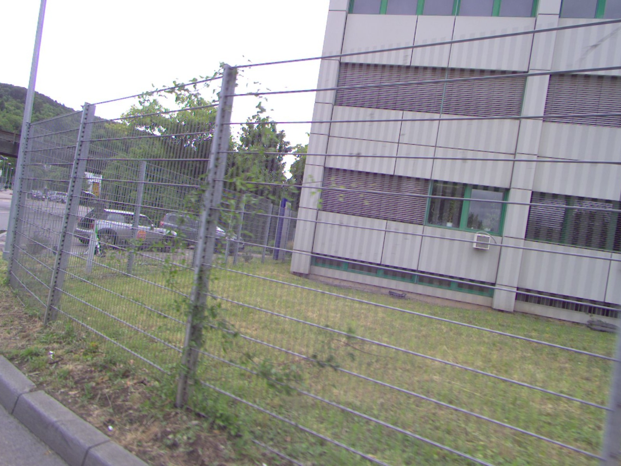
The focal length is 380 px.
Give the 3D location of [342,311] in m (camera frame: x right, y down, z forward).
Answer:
(0.60, 1.42, 7.14)

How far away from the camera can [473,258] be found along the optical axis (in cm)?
1348

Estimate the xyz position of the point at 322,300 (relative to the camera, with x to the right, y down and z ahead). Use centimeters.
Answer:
(27, 144, 844)

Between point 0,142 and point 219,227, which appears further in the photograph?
point 0,142

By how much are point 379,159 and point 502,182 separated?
509 inches

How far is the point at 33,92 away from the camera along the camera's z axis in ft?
28.3

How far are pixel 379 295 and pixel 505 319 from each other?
401 cm

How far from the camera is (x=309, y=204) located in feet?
49.4

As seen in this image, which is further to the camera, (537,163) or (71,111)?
(71,111)

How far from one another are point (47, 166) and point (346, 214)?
11.0 meters

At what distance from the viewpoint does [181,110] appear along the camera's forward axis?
3.25 m

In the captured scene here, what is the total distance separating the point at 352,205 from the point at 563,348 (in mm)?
9144

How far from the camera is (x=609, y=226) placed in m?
12.6

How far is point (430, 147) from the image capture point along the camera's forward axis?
203cm

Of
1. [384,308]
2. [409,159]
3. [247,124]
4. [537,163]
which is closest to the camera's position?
[537,163]

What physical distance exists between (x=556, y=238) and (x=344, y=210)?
7603 mm

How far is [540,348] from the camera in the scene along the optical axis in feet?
21.5

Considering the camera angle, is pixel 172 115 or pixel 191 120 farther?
pixel 172 115

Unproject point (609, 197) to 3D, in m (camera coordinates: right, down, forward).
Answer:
(10.00, -1.13, 12.45)

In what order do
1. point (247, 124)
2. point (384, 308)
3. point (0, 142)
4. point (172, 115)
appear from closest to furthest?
point (247, 124) < point (172, 115) < point (384, 308) < point (0, 142)

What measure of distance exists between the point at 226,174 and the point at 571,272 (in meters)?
13.7

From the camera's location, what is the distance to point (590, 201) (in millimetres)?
12948

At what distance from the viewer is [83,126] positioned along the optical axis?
441cm
